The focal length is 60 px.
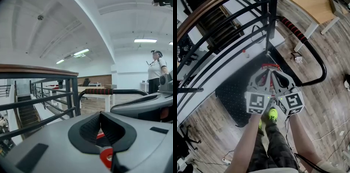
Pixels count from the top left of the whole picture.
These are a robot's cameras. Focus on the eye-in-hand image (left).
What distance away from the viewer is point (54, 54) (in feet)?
14.650

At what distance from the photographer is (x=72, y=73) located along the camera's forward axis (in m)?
0.616

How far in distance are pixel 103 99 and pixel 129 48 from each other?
12.046 ft

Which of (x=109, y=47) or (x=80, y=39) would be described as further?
(x=80, y=39)

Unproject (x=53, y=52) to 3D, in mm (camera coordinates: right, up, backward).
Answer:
(-2816, 2718, -4085)

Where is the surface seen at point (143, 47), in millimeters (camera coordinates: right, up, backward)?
(3529, 2608, -1984)

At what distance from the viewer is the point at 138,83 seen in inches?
107.40

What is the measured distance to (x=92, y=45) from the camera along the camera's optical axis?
318.9 cm

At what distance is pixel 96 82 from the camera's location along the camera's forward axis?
4.588 m

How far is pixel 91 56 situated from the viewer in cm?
454.7

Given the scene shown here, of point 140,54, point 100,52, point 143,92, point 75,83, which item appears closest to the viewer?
point 143,92

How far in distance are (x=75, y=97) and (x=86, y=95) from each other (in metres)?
0.206

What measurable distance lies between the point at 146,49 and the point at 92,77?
185.21 inches

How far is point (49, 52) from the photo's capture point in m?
3.950

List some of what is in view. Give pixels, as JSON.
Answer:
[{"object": "person", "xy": [156, 70]}]

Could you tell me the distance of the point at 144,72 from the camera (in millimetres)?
2404

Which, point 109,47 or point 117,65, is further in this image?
point 117,65

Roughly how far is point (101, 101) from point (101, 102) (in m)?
0.029
